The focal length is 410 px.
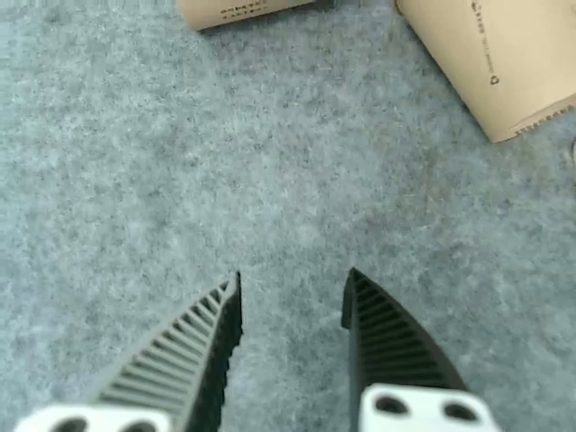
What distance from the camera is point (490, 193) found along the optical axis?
0.589 feet

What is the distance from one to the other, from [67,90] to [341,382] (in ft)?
0.595

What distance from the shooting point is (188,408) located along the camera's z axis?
7.9 cm

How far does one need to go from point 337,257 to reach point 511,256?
7.4cm

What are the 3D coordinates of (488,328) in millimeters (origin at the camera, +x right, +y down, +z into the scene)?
(81, 45, 164)

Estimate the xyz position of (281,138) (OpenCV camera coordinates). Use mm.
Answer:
(-3, -37, 187)

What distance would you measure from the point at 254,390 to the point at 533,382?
0.358 ft

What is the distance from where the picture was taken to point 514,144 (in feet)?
0.611

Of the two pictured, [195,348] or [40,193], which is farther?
[40,193]

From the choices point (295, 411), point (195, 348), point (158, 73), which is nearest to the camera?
point (195, 348)

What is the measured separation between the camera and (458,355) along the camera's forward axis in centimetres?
16.2

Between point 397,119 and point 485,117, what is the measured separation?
0.037m

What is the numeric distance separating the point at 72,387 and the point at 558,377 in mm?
191

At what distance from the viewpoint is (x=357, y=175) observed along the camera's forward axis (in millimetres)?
182

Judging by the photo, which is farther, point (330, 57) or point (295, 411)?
point (330, 57)

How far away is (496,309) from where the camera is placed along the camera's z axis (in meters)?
0.166

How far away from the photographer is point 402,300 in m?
0.167

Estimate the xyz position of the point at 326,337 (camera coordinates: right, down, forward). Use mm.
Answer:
(16, 48, 163)

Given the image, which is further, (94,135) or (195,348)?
(94,135)

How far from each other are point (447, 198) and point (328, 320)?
7.5 centimetres

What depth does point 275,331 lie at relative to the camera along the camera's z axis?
16.4 centimetres

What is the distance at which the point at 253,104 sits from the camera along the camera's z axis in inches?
7.57

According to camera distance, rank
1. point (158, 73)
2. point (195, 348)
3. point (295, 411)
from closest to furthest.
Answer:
point (195, 348) < point (295, 411) < point (158, 73)
